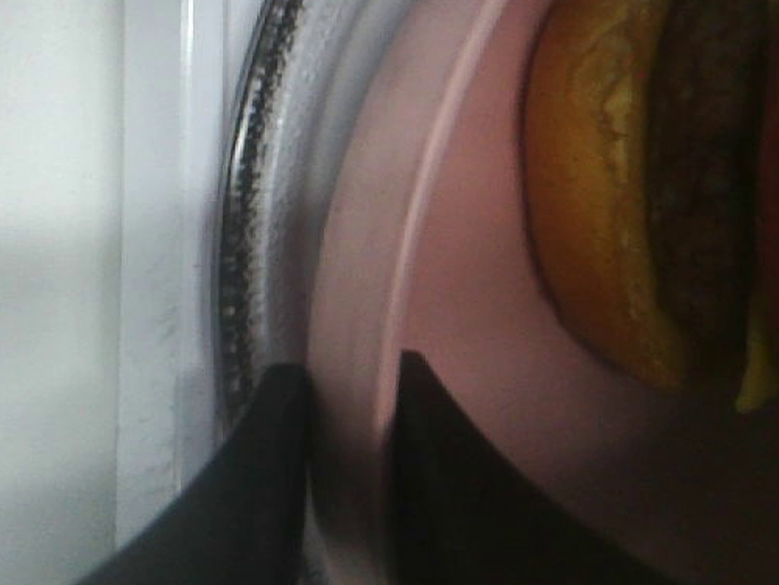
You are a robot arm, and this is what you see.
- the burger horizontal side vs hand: right
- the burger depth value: 14.1 cm
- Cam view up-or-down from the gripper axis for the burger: up
